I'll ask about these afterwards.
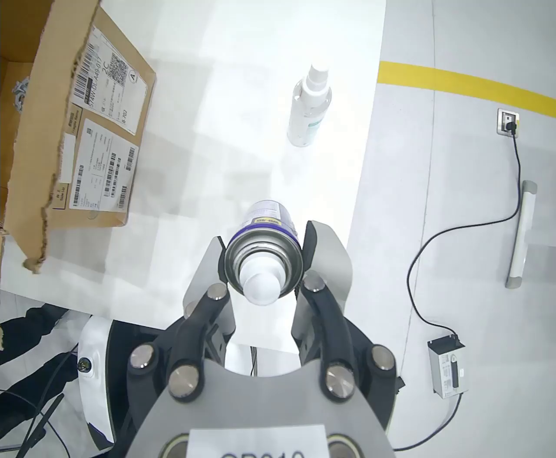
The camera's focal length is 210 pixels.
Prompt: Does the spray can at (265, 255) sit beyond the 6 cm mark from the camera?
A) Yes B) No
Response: A

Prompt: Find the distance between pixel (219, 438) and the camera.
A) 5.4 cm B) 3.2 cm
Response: A

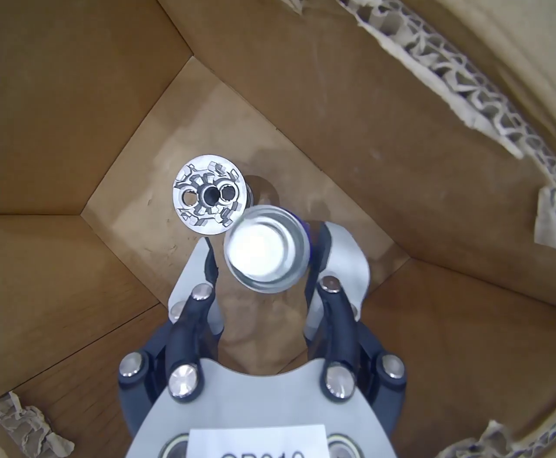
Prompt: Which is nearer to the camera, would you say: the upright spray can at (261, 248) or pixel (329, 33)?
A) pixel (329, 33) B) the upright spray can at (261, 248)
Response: A

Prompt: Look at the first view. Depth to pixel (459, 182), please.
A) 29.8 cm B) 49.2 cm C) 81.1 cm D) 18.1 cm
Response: C

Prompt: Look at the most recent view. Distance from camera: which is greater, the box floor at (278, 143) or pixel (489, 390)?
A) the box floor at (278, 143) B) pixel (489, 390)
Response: A

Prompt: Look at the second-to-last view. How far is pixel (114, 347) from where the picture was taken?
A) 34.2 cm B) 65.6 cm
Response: B

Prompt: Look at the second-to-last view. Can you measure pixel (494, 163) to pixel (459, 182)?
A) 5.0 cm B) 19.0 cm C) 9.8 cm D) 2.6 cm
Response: B

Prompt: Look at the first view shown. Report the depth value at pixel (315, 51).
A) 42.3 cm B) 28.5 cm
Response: B

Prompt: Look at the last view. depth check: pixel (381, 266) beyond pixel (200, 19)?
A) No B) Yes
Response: B

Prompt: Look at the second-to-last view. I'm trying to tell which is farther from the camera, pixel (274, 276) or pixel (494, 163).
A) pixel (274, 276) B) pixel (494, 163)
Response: B

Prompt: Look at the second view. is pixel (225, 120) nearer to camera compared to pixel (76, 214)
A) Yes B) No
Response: A

